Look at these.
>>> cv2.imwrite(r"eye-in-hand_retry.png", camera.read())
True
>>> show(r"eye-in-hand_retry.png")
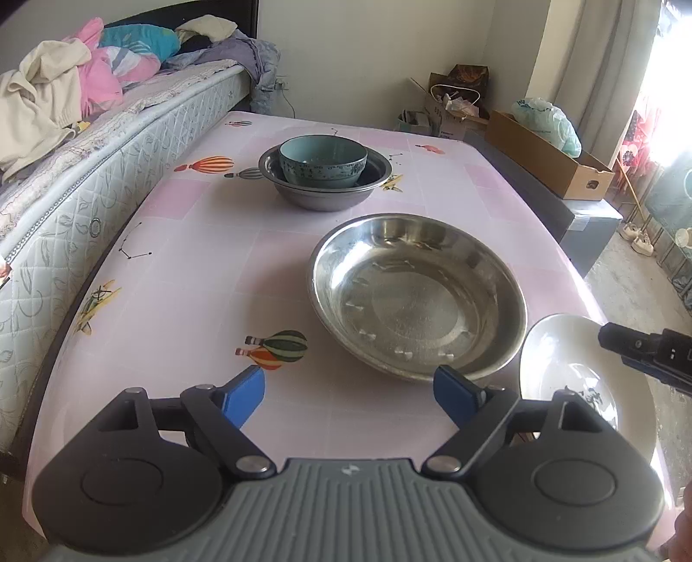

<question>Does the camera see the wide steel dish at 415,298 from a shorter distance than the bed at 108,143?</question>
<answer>yep</answer>
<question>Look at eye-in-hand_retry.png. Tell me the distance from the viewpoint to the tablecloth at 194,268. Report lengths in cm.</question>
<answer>about 30.0 cm</answer>
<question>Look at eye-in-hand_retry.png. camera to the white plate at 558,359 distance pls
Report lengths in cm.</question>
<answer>about 26.0 cm</answer>
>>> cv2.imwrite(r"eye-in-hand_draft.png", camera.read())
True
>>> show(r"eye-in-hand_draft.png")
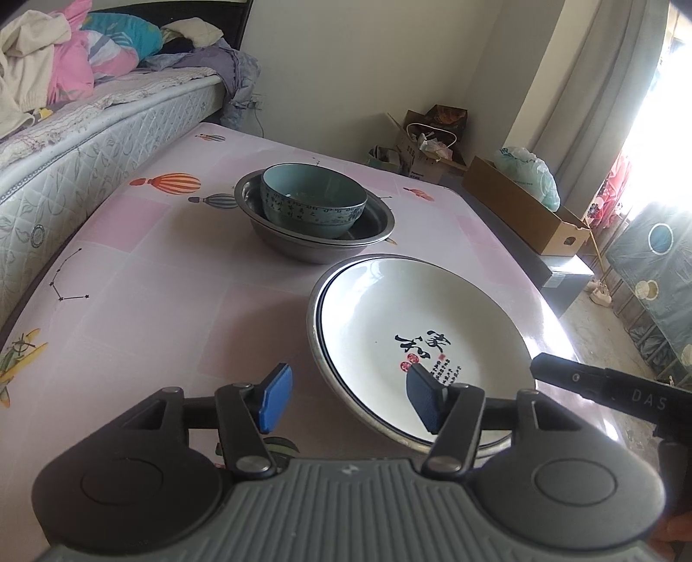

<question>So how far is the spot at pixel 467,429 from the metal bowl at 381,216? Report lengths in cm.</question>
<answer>about 29.6 cm</answer>
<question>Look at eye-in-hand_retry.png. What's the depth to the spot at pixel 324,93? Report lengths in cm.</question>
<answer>about 164.4 cm</answer>
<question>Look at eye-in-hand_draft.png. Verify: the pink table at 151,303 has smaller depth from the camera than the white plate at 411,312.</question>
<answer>yep</answer>
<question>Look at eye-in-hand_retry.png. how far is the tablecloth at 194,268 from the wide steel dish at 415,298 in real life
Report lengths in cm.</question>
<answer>about 22.1 cm</answer>
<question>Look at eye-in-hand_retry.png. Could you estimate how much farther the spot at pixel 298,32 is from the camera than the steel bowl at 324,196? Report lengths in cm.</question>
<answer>about 101.1 cm</answer>
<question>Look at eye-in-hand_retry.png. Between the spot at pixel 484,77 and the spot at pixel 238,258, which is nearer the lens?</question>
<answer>the spot at pixel 238,258</answer>
